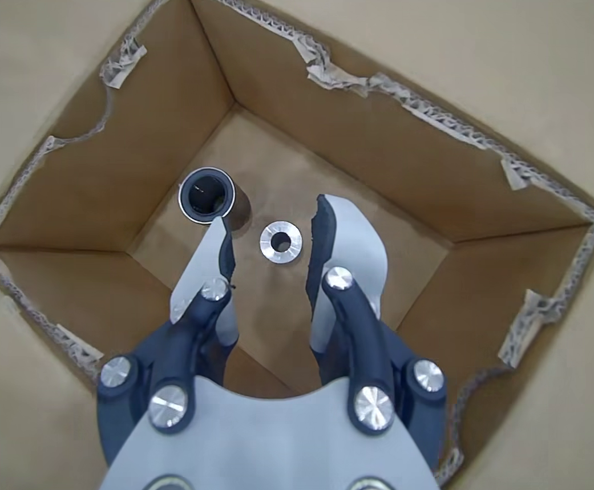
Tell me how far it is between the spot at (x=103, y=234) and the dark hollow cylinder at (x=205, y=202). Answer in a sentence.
The spot at (x=103, y=234) and the dark hollow cylinder at (x=205, y=202) sit about 4.1 in from each other.
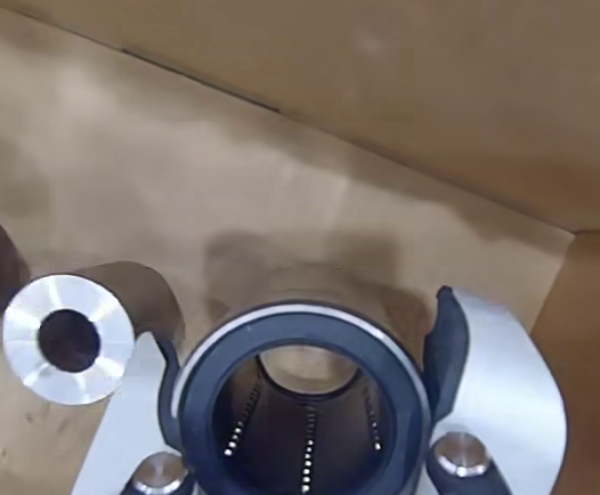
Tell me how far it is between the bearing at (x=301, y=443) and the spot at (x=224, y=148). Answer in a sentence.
The bearing at (x=301, y=443) and the spot at (x=224, y=148) sit about 4.4 in from each other.
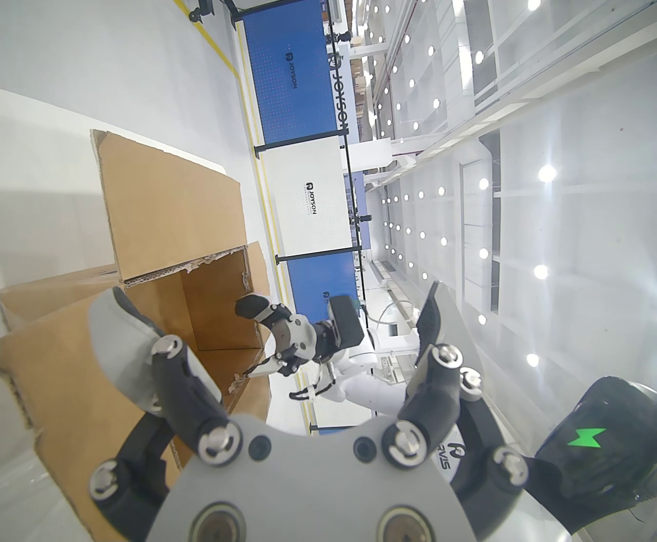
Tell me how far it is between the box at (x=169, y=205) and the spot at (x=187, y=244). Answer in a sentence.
The box at (x=169, y=205) and the spot at (x=187, y=244) sit about 1.9 in from each other.
